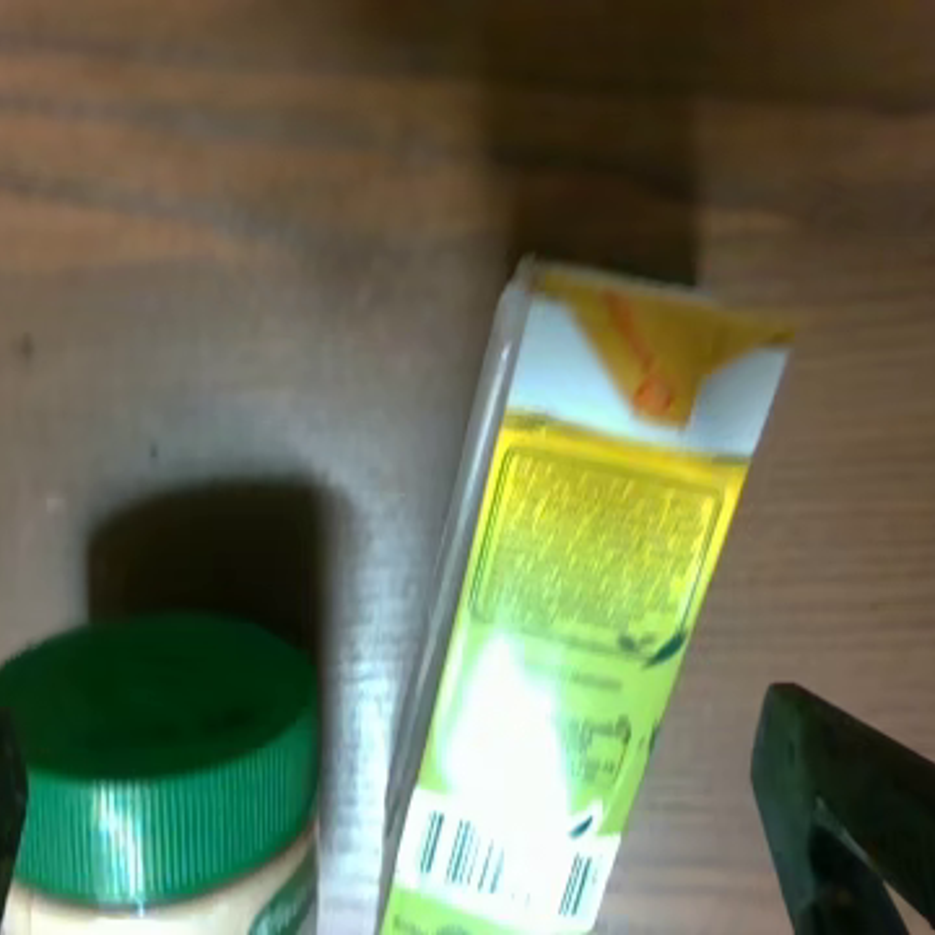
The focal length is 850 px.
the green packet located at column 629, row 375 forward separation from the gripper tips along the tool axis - 47 millimeters.
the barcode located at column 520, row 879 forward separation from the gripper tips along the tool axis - 29 millimeters.
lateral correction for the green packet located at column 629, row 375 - Right.
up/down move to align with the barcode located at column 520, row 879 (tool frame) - Down by 53 millimeters.
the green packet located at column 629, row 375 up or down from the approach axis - Up.
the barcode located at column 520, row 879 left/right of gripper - Right.
